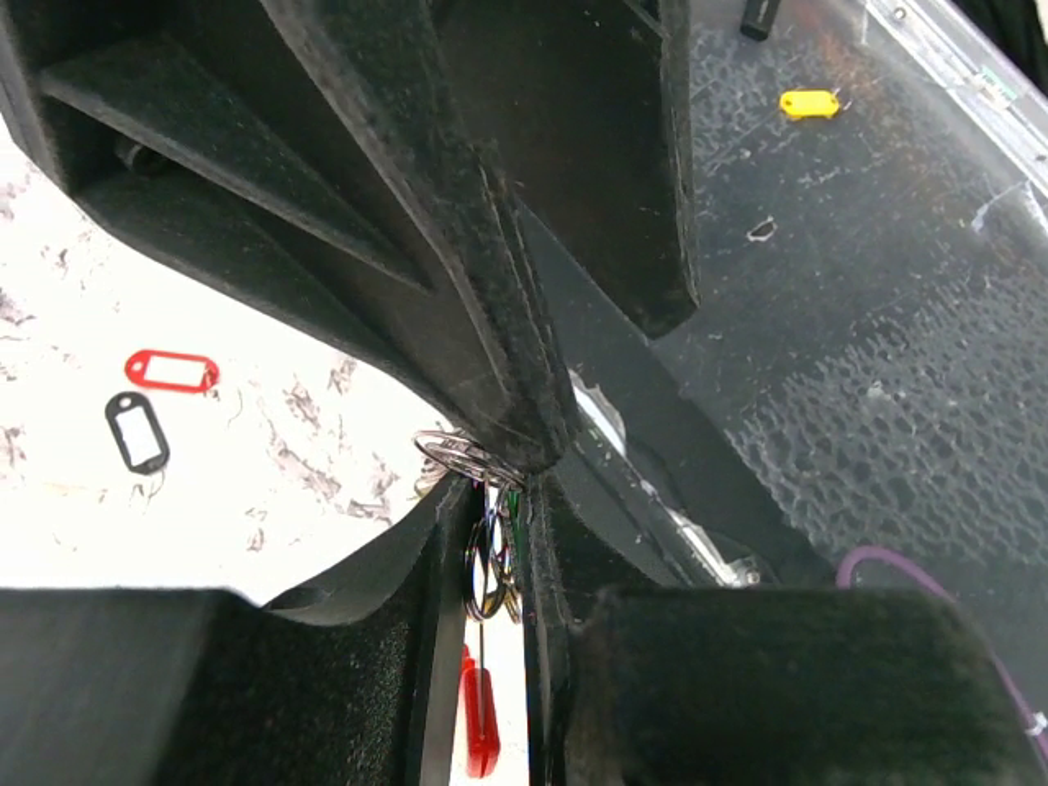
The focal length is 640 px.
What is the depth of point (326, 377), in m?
0.372
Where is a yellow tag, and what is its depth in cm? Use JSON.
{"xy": [798, 105], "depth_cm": 49.9}
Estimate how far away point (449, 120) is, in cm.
6.5
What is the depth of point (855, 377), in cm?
44.1
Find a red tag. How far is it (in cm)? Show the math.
Pixel: (154, 369)
Edges: (125, 365), (219, 377)
Size in the image = √((219 − 125)² + (377 − 365)²) = 95 px
Real size ≈ 5.0 cm
Depth = focal length × real size ÷ size in the image = 640 × 5.0 ÷ 95 = 33.7 cm
